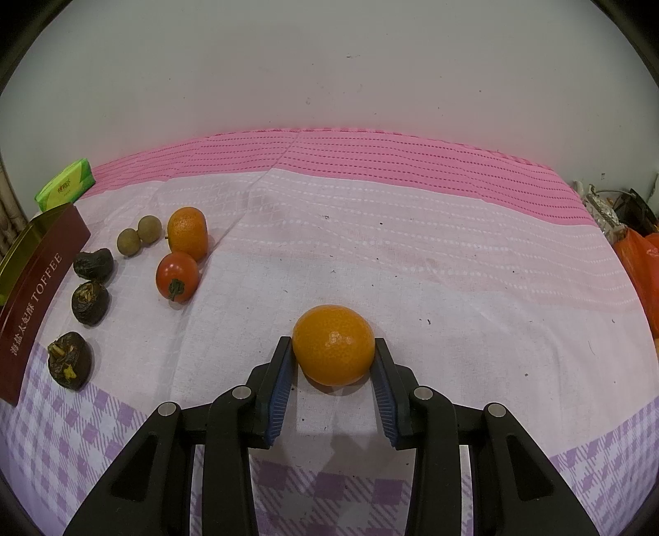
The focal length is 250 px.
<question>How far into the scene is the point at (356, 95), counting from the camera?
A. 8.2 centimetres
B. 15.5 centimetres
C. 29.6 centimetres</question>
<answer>C</answer>
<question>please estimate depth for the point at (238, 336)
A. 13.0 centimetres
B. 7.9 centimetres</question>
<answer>A</answer>
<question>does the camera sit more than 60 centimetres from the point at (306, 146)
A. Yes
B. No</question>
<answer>B</answer>
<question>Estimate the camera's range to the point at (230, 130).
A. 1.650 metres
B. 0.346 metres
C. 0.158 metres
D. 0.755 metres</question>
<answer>B</answer>
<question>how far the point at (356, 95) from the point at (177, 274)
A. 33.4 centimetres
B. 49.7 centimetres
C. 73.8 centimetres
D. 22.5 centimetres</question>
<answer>A</answer>
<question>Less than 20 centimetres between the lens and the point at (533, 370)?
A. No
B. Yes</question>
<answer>B</answer>
